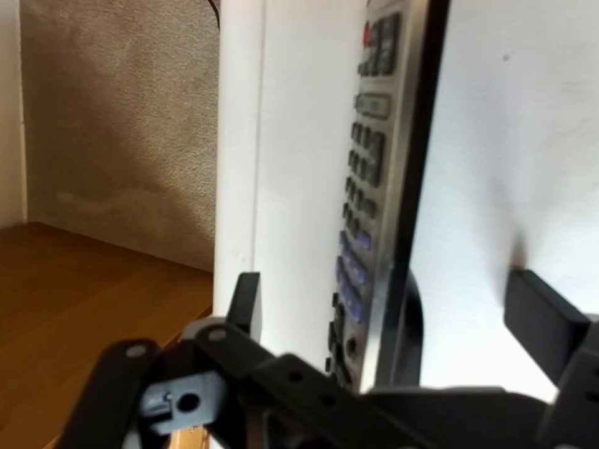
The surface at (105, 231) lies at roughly 103.9 cm from the camera.
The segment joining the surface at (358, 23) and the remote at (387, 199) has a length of 7.1 cm.
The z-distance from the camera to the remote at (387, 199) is 12.2 cm.
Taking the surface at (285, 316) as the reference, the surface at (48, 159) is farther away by 85.1 cm.
